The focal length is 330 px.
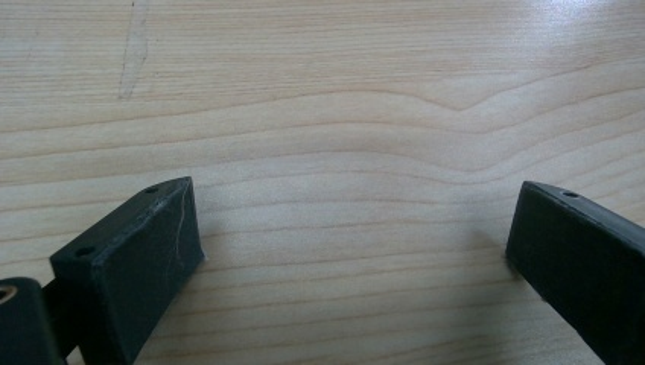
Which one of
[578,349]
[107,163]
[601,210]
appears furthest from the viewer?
[107,163]

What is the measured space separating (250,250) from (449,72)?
0.10 m

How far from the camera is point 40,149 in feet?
0.37

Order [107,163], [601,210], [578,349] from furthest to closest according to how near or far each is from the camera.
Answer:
1. [107,163]
2. [578,349]
3. [601,210]

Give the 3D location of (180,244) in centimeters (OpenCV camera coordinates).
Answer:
(-3.4, 1.5, 7.8)

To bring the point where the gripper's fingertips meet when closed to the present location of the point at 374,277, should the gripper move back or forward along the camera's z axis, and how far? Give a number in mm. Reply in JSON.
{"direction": "back", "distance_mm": 20}

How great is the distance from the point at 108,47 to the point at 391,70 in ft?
0.37

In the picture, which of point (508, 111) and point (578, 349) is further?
point (508, 111)

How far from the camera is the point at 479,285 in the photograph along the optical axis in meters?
0.09

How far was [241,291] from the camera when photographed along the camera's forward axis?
0.302ft

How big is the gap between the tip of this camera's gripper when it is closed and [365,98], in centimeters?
4.0

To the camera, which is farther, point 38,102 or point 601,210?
point 38,102

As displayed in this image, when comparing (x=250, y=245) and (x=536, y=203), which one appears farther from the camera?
(x=250, y=245)

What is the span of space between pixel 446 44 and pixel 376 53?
0.095 ft

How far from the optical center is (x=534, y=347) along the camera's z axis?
86 mm

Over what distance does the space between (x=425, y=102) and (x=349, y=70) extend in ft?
0.10

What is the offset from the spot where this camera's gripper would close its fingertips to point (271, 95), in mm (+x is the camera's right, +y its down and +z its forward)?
(-28, -40, 8)

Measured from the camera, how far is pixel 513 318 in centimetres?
8.9

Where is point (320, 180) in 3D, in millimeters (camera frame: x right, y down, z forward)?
(-1, -1, 107)

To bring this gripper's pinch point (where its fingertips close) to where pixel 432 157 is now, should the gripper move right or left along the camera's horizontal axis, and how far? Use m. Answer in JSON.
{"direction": "right", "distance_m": 0.027}

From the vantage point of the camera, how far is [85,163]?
109 mm

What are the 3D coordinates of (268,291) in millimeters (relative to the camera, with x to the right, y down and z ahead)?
(-15, 30, 92)

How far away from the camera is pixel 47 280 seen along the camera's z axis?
94mm

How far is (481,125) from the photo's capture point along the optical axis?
0.380 ft

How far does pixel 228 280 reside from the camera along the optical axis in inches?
3.67

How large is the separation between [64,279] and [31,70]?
0.381ft
